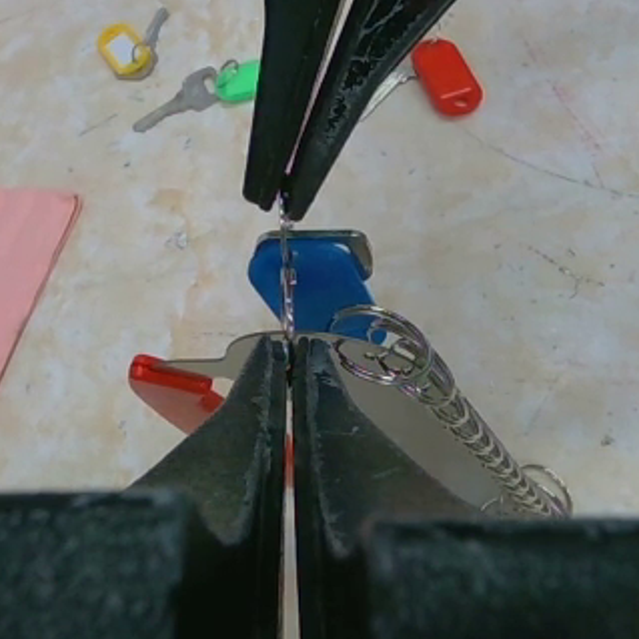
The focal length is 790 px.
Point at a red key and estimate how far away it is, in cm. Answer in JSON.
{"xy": [445, 75], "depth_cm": 35.4}
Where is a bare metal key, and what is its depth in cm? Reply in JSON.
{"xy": [195, 95], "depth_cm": 41.0}
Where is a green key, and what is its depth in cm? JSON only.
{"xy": [235, 81], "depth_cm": 39.9}
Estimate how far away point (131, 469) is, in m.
0.318
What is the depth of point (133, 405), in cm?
33.2
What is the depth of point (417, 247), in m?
0.323
